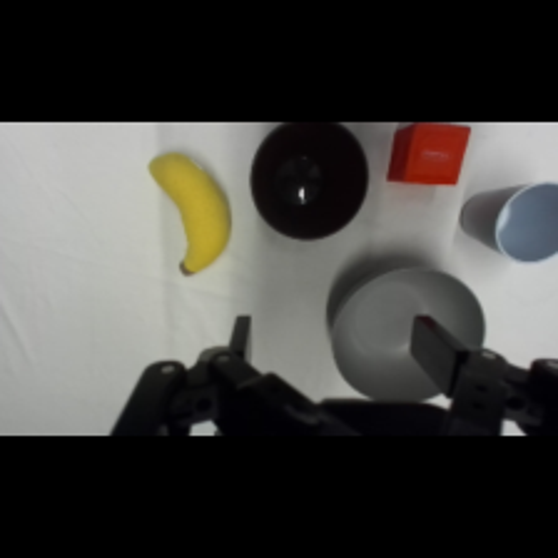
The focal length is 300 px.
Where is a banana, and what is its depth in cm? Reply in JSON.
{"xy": [198, 210], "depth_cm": 33.1}
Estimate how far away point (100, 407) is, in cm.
46.8
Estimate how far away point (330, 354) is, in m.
0.43
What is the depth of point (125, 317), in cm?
42.3
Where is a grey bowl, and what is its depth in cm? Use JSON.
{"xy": [402, 332], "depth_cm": 41.8}
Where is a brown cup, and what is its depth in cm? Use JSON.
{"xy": [310, 180], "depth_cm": 36.0}
